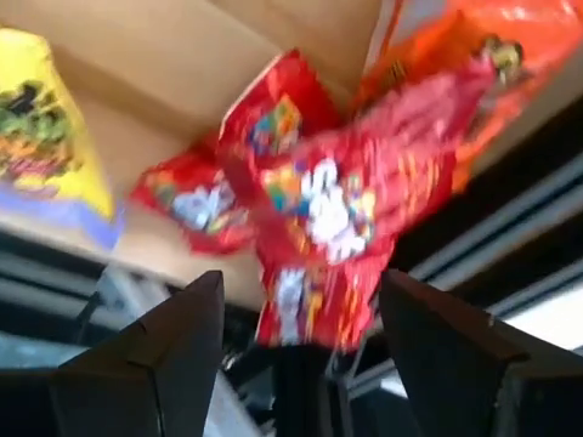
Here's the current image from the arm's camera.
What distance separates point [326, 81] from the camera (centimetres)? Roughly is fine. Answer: Around 12 centimetres.
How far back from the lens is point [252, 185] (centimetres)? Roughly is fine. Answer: Maybe 11 centimetres.
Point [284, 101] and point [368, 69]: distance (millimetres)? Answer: roughly 27 millimetres
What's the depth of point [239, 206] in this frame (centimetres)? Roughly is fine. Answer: 13 centimetres or so.
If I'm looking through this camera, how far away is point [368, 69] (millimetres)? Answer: 118 millimetres from the camera.
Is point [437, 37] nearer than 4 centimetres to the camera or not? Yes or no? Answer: no
